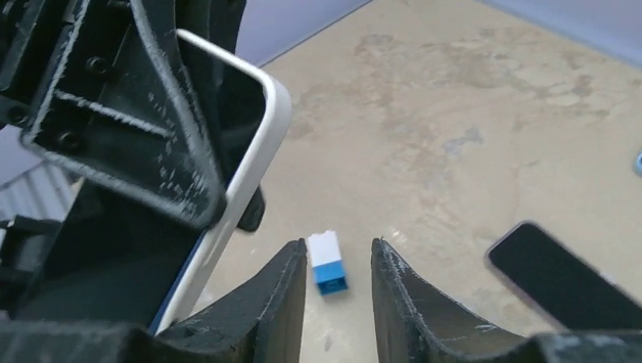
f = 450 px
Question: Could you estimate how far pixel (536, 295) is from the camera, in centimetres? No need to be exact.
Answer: 42 centimetres.

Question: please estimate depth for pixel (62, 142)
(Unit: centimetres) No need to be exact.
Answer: 17 centimetres.

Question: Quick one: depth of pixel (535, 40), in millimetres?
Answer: 669 millimetres.

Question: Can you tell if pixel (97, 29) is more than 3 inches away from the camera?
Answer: Yes.

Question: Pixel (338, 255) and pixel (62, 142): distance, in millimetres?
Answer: 334 millimetres.

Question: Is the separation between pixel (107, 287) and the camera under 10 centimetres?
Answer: No.

